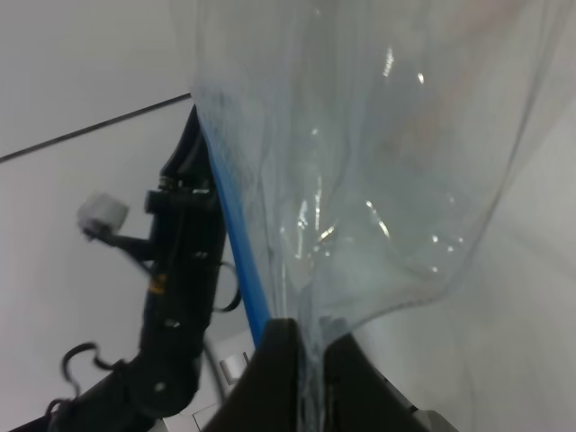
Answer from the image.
How far is pixel [49, 97] located from pixel [503, 263]? [centimeters] -> Straight line: 45.5 centimeters.
Estimate the distance from the camera to pixel [49, 97]. [centimeters] -> Somewhere near 54.1 centimeters.
For the log: distance between pixel [55, 13] and pixel [442, 352]? [centimeters] -> Just about 43.8 centimeters.
distance pixel [44, 53] and pixel [531, 344]
[centimeters] -> Estimated: 47.7 centimeters.
Say the depth of pixel [55, 13]. [centimeters] -> Estimated at 50.1 centimeters.
